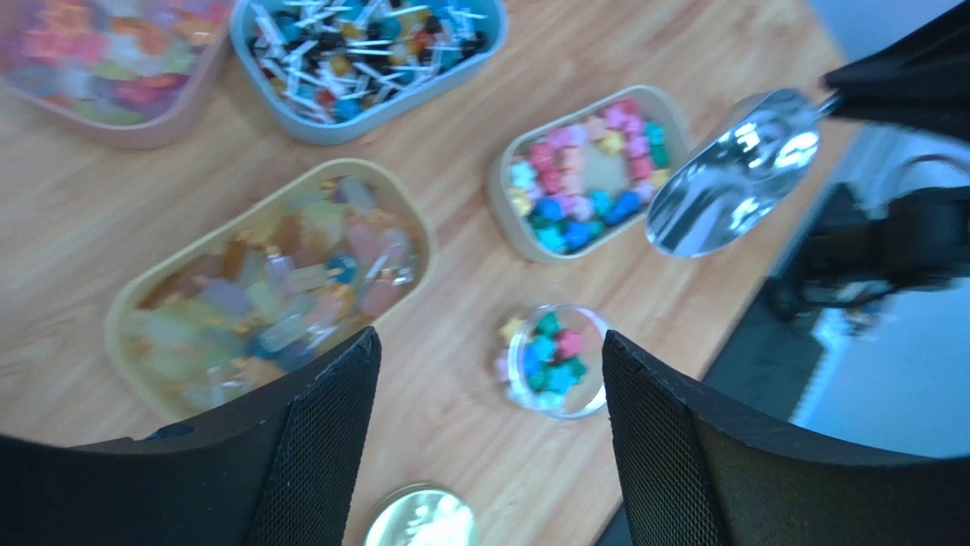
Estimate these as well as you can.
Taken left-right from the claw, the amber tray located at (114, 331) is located 21.2 centimetres to the left.
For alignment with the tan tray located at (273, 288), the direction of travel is left.
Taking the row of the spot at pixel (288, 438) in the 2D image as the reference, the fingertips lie above it.
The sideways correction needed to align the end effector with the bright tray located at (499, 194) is 0.5 centimetres to the right.
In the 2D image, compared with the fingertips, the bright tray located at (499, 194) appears higher.
